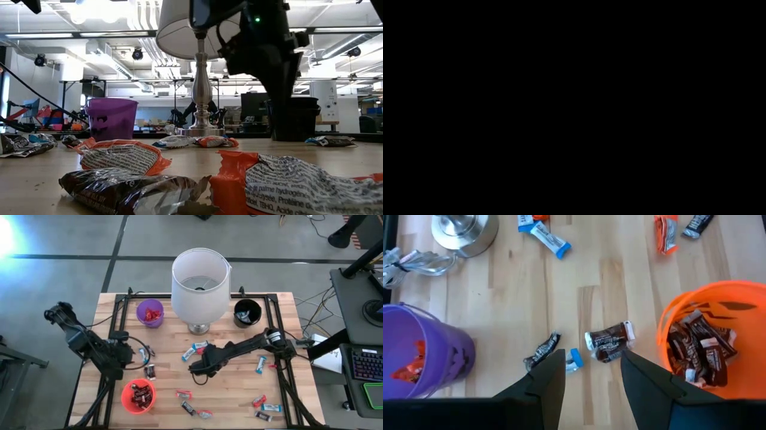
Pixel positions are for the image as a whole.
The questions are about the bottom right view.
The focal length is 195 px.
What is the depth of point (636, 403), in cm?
8.5
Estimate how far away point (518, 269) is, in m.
0.376
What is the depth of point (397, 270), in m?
0.376
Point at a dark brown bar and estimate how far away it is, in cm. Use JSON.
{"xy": [610, 338], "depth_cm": 31.8}
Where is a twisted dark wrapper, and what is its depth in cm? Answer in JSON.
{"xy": [542, 350], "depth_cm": 32.7}
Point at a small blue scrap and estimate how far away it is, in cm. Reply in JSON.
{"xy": [574, 360], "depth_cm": 31.4}
